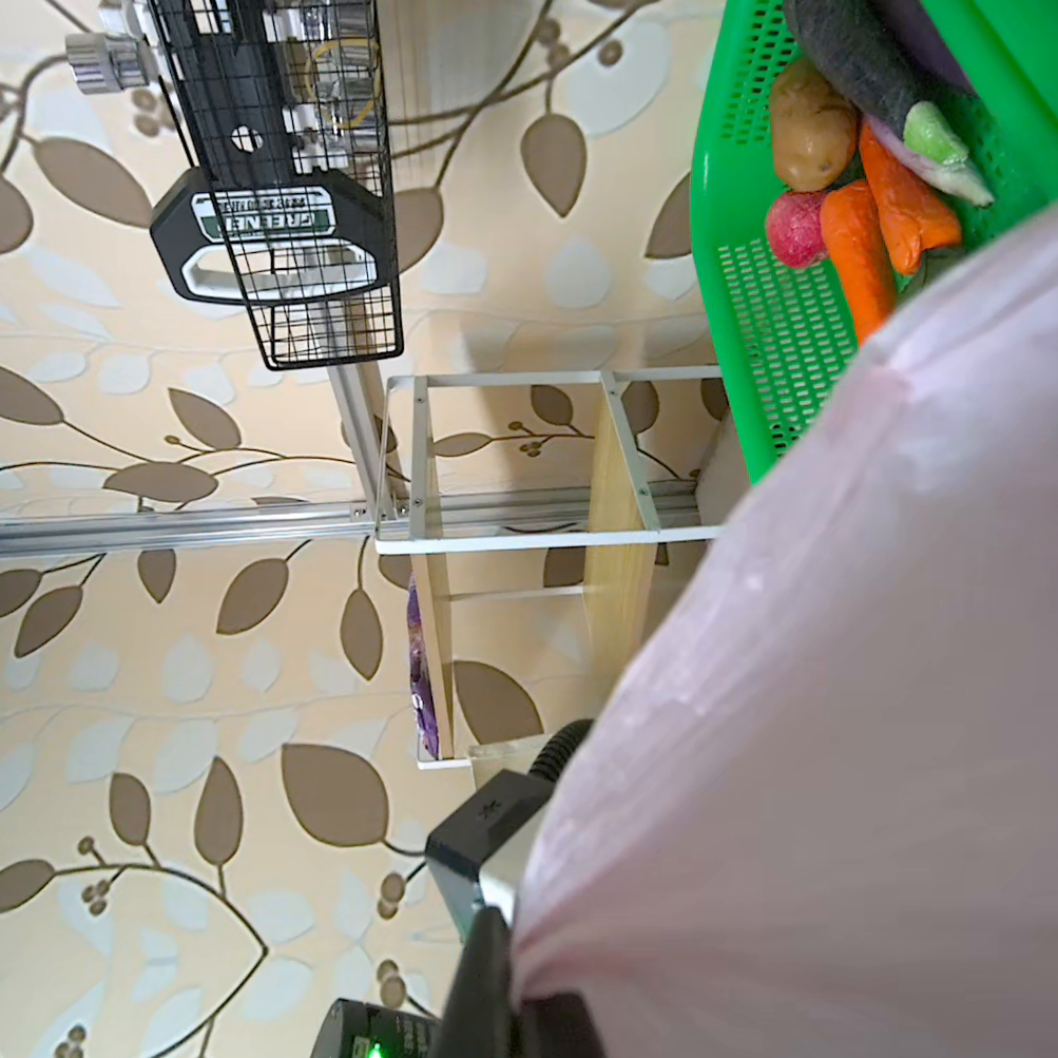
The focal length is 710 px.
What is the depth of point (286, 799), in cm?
80.7
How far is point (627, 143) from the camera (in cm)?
53.8
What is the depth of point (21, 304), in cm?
62.2
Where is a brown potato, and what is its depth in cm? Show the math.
Position in the image: (812, 117)
Opposite edges: (770, 95), (843, 169)
Apparent span = √((843 − 770)² + (169 − 95)²) = 104 px
Actual span ≈ 6.6 cm
Depth = focal length × actual span / apparent span = 710 × 6.6 / 104 = 45.1 cm
